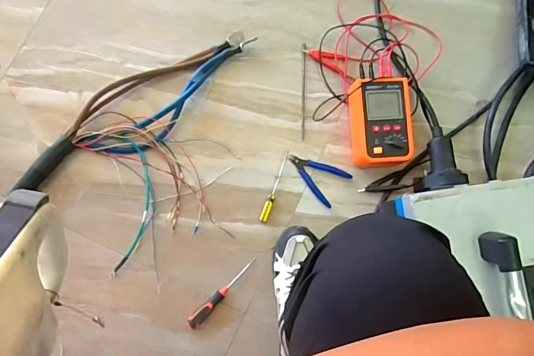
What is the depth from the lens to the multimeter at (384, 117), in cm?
79.5
